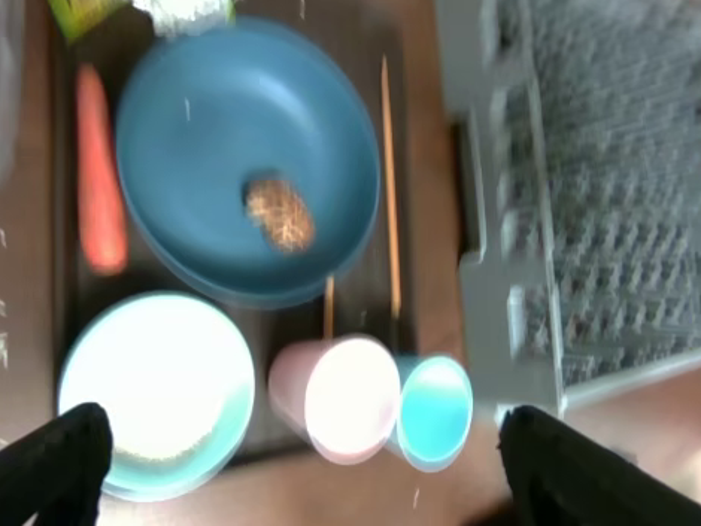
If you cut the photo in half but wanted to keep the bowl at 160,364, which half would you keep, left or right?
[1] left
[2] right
[1] left

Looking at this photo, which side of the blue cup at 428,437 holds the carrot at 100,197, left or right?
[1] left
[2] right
[1] left

